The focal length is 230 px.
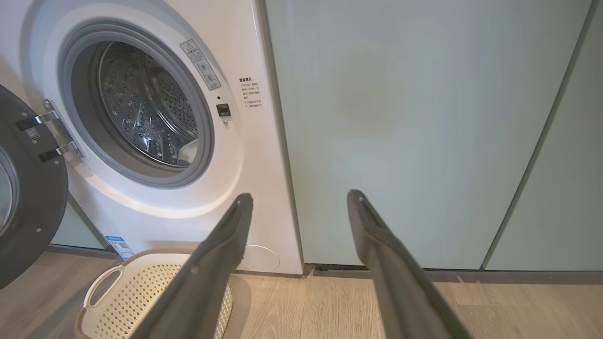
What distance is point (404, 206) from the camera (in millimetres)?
457

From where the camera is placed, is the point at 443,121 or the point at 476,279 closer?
the point at 443,121

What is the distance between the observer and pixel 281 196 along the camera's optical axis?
48.5 cm

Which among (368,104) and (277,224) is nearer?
(368,104)

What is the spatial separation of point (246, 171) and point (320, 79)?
22.7 cm

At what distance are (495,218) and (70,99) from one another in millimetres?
896

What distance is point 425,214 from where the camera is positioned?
0.461 meters

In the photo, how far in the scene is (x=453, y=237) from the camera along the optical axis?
483 millimetres

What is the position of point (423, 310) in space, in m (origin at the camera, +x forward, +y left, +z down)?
(0.057, -0.031, 0.036)

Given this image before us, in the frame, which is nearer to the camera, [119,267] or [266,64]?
[266,64]

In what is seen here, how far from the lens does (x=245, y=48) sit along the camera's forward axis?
13.43 inches

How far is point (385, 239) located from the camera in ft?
0.255

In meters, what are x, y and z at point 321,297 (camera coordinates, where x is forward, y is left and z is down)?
(0.597, -0.058, 0.335)

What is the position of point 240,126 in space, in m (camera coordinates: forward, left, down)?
(0.429, 0.108, -0.079)

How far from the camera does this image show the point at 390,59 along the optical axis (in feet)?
1.065

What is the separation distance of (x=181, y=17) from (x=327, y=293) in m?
0.664

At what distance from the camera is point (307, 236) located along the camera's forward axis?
1.768 ft

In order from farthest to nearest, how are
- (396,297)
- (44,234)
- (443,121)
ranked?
(44,234)
(443,121)
(396,297)

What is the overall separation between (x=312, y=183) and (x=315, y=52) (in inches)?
9.23

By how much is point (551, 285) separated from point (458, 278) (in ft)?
0.746

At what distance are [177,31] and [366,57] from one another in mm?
296

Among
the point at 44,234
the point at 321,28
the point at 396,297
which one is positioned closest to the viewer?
the point at 396,297

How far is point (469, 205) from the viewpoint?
0.436 meters
